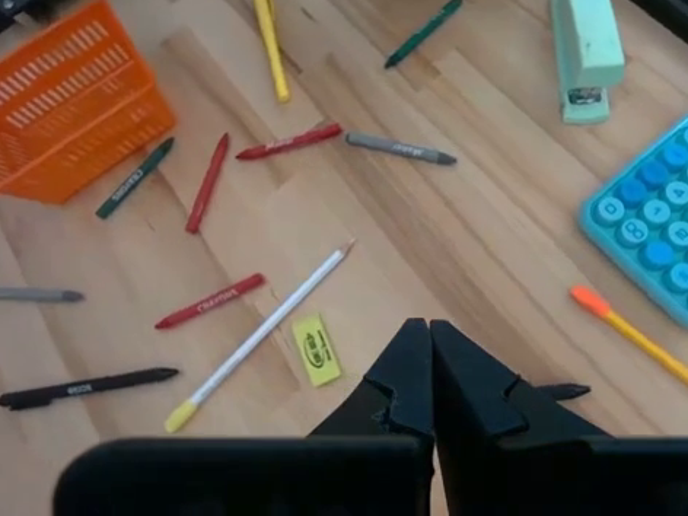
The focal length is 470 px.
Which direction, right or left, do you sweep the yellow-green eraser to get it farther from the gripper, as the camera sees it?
left
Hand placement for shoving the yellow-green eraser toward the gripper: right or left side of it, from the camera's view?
left
